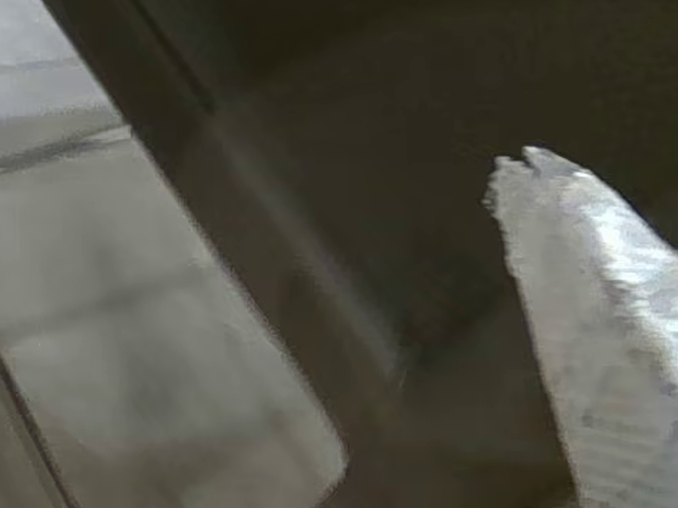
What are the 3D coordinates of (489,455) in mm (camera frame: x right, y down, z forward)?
(35, 49, 239)

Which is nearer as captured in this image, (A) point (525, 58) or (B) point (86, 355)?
(A) point (525, 58)

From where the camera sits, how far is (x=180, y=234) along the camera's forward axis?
98.7 centimetres

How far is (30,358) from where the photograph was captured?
2.735 feet

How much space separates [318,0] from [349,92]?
0.143ft

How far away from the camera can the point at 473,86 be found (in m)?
0.33

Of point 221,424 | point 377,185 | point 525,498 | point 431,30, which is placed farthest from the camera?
point 221,424

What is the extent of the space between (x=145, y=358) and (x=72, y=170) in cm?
23.7

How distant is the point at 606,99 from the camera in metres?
0.34

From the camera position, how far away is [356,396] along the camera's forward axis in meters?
0.27

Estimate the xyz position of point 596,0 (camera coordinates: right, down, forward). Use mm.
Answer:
(95, -96, 378)

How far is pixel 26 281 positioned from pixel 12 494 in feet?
0.71

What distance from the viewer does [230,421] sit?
0.89m

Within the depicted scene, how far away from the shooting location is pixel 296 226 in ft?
0.89

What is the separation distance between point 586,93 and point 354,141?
0.09 metres

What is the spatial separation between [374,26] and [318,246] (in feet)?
0.33

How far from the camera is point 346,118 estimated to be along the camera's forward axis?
29.9 cm

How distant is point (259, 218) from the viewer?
11.00 inches

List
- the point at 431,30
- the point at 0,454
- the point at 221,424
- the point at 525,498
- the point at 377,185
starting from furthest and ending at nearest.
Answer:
the point at 221,424 > the point at 0,454 > the point at 431,30 > the point at 377,185 > the point at 525,498

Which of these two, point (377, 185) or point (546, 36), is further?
point (546, 36)

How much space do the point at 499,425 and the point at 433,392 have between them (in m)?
0.02

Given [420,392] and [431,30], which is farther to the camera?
[431,30]

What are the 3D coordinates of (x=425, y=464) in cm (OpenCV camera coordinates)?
(2.1, 5.5, 25.6)
